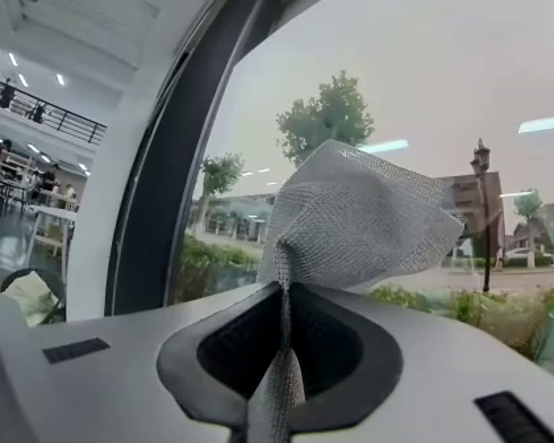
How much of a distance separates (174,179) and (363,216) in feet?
1.653

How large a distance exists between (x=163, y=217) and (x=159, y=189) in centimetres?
6.9

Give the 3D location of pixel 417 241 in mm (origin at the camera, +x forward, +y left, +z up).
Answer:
(92, -74, -13)

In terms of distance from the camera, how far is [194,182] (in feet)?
1.645

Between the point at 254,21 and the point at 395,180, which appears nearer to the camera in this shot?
the point at 395,180

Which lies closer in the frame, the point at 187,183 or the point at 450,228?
the point at 450,228

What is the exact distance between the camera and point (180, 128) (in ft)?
1.536

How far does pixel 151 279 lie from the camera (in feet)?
1.500

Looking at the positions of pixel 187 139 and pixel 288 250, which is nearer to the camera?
pixel 288 250

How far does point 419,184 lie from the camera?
88 millimetres

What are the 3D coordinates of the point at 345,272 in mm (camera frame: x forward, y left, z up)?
(98, -34, -27)

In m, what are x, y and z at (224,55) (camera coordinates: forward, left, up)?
(0.510, 0.190, 0.545)

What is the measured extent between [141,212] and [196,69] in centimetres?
44.3

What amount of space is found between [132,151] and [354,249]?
1.496m

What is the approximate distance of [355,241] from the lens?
0.305 ft

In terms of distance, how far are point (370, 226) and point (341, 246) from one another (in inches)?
0.70

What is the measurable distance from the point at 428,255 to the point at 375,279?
33 millimetres

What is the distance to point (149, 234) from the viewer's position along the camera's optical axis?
1.472 feet

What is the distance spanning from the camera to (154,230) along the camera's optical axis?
17.96 inches

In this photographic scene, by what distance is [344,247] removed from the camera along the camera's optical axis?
0.308 feet

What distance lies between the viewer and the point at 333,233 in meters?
0.093
